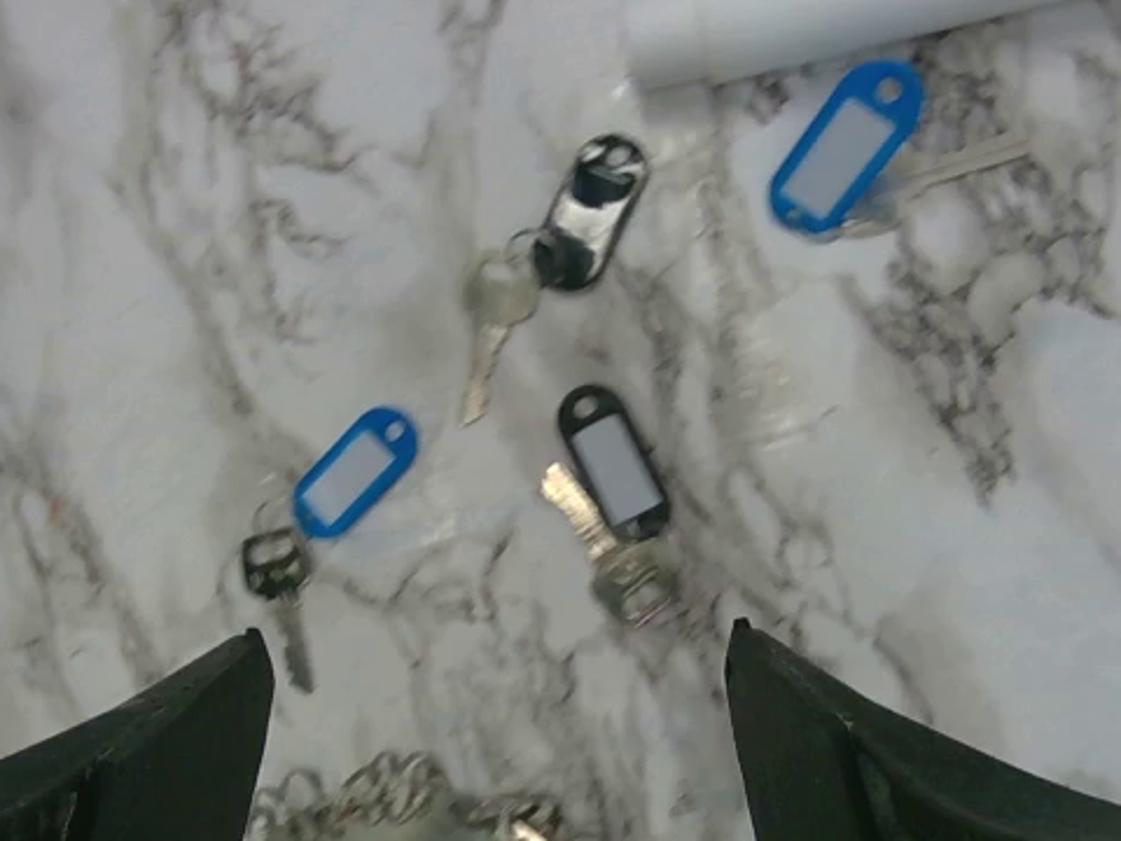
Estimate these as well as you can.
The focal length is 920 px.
If the smooth white cylinder @ (718, 24) stays put and the bare key @ (505, 281) is nudged so they touch, which way is the bare key @ (505, 281) nudged, right or left, as the camera sees it? Answer: Right.
Going by the picture, should the blue-tagged key @ (867, 117) be shifted left or right to make it more off-centre? Answer: Right.
In a Ken Burns effect going from the blue-tagged key @ (867, 117) to the bare key @ (505, 281), does the view drift left or right? Answer: Left.
